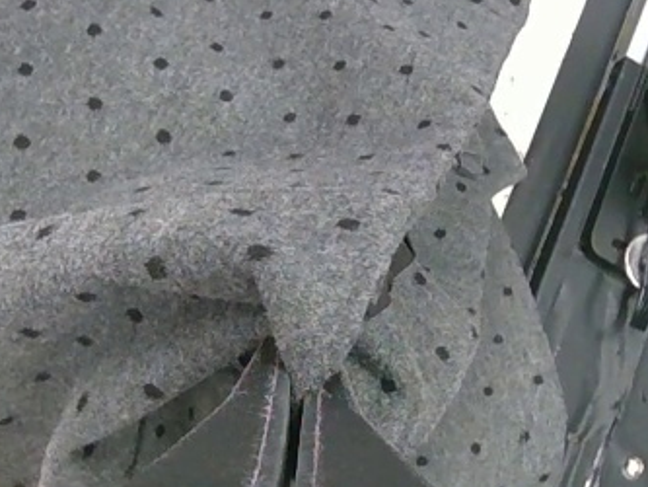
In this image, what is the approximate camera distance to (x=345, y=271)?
0.14 metres

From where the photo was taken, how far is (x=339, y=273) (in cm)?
13.9

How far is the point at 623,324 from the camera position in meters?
0.36

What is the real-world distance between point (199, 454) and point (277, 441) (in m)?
0.01

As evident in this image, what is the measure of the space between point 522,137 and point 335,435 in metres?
0.29

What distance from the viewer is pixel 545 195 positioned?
0.37 metres

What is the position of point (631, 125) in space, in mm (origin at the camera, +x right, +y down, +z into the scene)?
(153, -58, 377)

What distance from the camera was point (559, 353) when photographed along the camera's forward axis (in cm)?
35.1

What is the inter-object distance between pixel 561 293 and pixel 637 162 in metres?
0.08

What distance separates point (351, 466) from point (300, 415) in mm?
22

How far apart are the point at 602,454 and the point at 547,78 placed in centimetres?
18.2

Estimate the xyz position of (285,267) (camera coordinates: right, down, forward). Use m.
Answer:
(-0.007, 0.004, 0.137)

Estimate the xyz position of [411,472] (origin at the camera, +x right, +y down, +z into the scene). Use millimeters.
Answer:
(10, 26, 85)

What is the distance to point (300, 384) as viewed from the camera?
0.12m

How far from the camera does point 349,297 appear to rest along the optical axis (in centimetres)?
13.5

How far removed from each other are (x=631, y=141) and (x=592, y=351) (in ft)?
0.35

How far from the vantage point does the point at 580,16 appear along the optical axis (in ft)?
1.28

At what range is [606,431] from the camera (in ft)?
1.15
